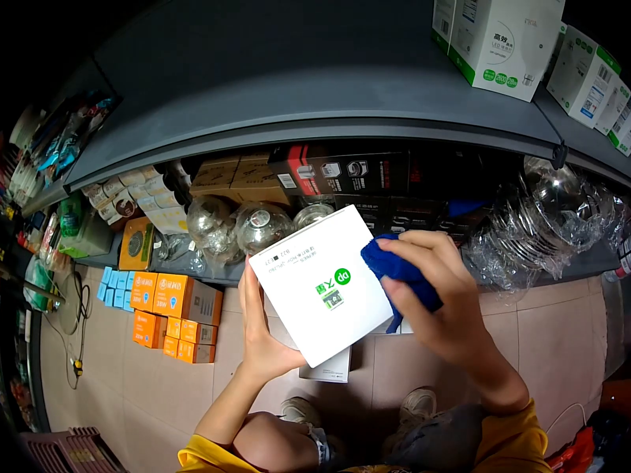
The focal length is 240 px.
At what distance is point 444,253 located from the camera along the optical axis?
0.552 feet

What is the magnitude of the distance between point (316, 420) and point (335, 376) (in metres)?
0.21

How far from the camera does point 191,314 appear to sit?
589 millimetres

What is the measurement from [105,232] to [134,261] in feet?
0.94

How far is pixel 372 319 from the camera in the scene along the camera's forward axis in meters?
0.19

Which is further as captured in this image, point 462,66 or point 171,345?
point 171,345

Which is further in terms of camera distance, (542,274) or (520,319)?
(520,319)

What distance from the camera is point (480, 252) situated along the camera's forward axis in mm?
481

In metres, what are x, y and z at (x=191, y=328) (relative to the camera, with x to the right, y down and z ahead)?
(-0.365, 0.265, 0.606)

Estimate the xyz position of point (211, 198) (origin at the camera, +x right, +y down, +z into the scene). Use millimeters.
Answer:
(-252, -91, 545)

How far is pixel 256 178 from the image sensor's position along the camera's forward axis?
21.13 inches

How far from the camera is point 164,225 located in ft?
2.12

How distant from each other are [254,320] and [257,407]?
58.8cm

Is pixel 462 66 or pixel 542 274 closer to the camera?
pixel 462 66

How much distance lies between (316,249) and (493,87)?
11.78 inches

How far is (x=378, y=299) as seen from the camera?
19.7 cm

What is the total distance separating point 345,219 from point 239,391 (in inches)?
9.03

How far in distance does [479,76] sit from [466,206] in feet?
0.71

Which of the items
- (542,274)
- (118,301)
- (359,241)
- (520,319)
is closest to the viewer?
(359,241)

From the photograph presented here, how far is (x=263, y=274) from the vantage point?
190mm

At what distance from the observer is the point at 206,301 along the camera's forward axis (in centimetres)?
65.5

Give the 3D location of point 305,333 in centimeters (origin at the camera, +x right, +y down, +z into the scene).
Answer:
(-0.9, 7.7, 18.3)

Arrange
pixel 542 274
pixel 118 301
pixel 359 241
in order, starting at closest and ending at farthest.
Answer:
pixel 359 241, pixel 542 274, pixel 118 301
